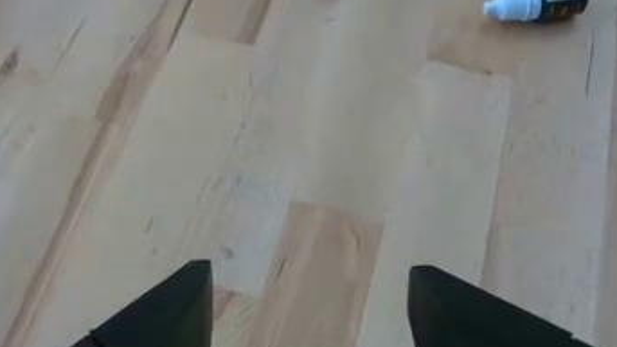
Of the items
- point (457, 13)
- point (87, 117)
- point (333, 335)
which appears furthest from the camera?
point (457, 13)

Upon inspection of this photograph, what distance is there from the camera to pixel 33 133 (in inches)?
11.22

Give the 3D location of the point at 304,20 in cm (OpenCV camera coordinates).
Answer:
(-0.3, -8.2, 31.5)

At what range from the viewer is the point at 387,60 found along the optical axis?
0.993 ft

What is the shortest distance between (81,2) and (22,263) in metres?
0.156

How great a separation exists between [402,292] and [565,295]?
0.217 ft

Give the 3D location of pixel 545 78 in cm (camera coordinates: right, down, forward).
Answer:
(11.5, -4.6, 29.6)

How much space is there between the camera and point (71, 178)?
273mm

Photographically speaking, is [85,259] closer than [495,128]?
Yes

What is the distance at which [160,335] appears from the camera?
7.3cm

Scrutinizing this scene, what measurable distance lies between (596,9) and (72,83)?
0.903ft

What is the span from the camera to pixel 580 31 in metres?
0.308

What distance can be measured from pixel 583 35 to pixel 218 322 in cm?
23.0

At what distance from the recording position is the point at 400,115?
0.287 metres

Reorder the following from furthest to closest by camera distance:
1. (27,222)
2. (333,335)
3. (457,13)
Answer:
(457,13)
(27,222)
(333,335)

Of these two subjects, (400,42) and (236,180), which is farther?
(400,42)

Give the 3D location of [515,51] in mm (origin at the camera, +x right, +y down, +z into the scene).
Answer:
(103, -61, 303)

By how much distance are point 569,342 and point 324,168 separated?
20.1 centimetres

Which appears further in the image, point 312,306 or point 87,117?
point 87,117

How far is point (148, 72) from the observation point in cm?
30.1

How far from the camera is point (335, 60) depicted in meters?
0.303

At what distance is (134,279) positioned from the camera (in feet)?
0.822

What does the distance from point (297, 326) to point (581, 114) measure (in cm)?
16.8
